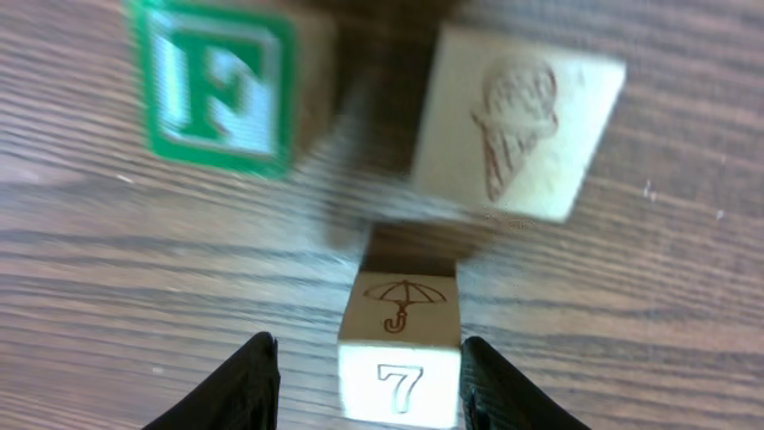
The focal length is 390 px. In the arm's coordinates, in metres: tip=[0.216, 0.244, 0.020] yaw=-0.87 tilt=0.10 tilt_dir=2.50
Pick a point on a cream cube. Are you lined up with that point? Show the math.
Cream cube: at (401, 327)
Where the gripper would land: (377, 355)
Offset right in the picture ~ 0.006 m
Offset up in the picture ~ 0.005 m
Picture right, in the arm's axes = (cos(yaw), sin(yaw)) = (cos(-0.87), sin(-0.87)) = (0.645, -0.764)
Picture up, in the arm's axes = (-sin(yaw), cos(yaw)) = (0.764, 0.645)
Move = offset right * picture right + offset up * picture up = 0.006 * (0.645, -0.764) + 0.005 * (0.764, 0.645) = (0.008, -0.001) m
New position = tip + move = (0.216, 0.244) + (0.008, -0.001) = (0.224, 0.243) m
Length of the move = sqrt(0.008**2 + (-0.001)**2) = 0.008 m
Lined up (within 0.02 m)? 0.008 < 0.02, so yes
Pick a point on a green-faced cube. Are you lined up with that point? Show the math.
Green-faced cube: at (236, 63)
Where the gripper would land: (377, 355)
Offset right in the picture ~ -0.025 m
Offset up in the picture ~ 0.067 m
Picture right, in the arm's axes = (cos(yaw), sin(yaw)) = (cos(-0.87), sin(-0.87)) = (0.645, -0.764)
Picture up, in the arm's axes = (-sin(yaw), cos(yaw)) = (0.764, 0.645)
Move = offset right * picture right + offset up * picture up = -0.025 * (0.645, -0.764) + 0.067 * (0.764, 0.645) = (0.035, 0.062) m
New position = tip + move = (0.216, 0.244) + (0.035, 0.062) = (0.251, 0.306) m
Length of the move = sqrt(0.035**2 + 0.062**2) = 0.071 m
Lined up (within 0.02 m)? 0.071 >= 0.02, so no
